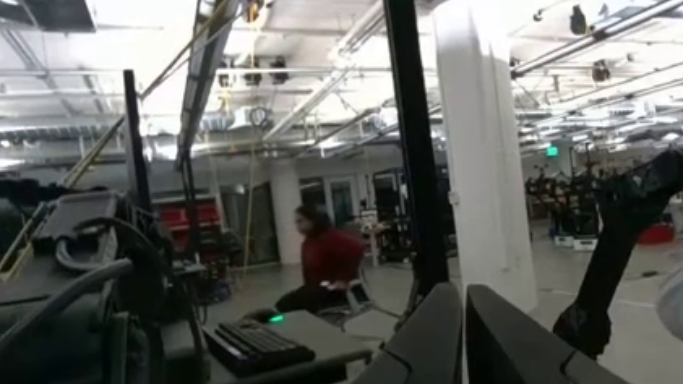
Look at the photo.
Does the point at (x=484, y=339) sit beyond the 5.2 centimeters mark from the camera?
yes
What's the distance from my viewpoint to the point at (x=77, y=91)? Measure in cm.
485.1 centimeters
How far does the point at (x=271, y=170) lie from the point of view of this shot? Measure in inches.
205.3 inches
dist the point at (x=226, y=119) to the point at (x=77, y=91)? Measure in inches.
48.1 inches
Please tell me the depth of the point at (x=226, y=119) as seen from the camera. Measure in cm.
515.3 centimeters
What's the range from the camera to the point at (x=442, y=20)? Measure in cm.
379.6 centimeters
